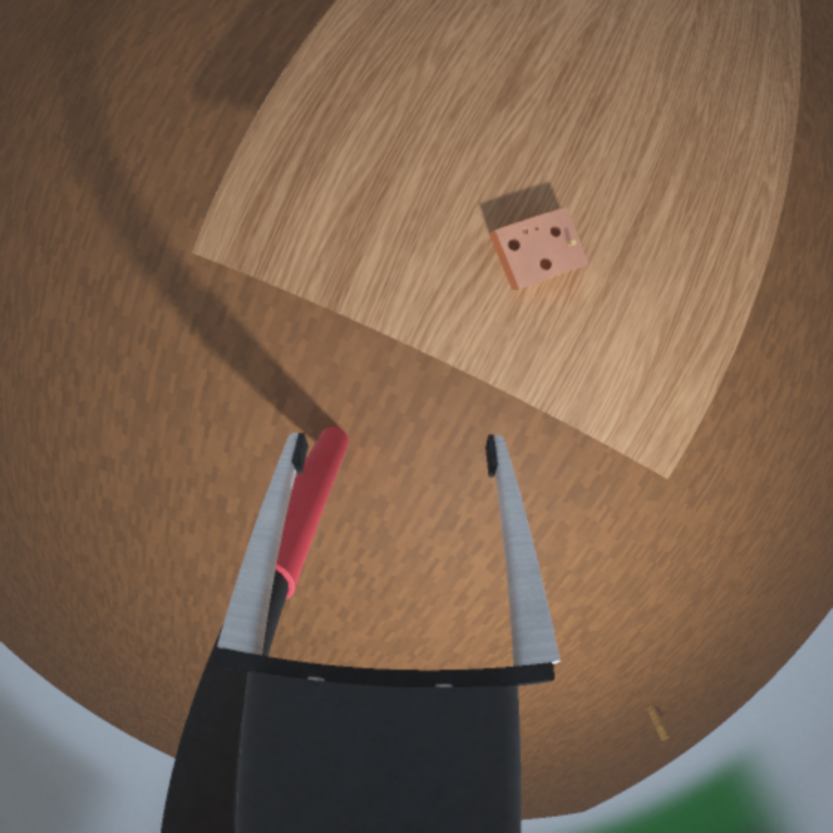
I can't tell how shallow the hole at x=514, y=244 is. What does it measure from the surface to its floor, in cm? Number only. 2.7
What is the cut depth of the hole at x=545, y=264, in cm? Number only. 2.1
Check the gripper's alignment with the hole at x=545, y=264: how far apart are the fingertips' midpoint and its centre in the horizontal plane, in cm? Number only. 19.0
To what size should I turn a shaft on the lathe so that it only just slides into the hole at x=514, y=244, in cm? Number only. 1.5
